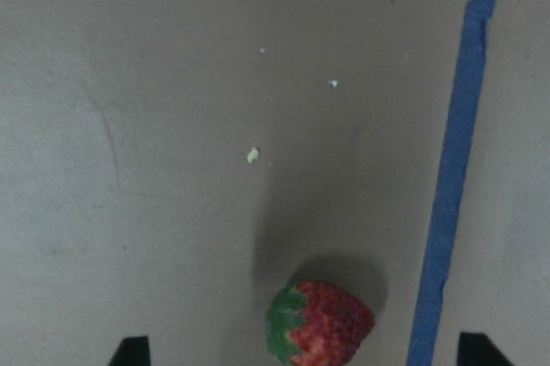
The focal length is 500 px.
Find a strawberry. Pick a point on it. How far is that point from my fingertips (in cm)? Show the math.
Where the fingertips would meet: at (301, 347), depth ≈ 16.0 cm
Strawberry: at (318, 324), depth ≈ 16.5 cm
Forward = object depth - fingertip depth = 16.5 - 16.0 = 0.5 cm
Right of the fingertips ≈ 0.6 cm
Down from the fingertips ≈ -0.6 cm
Total distance = sqrt(forward^2 + right^2 + down^2) = sqrt(0.5^2 + 0.6^2 + (-0.6)^2) = 1.0 cm
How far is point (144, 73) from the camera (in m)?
0.18
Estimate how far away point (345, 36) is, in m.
0.18
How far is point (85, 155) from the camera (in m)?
0.18
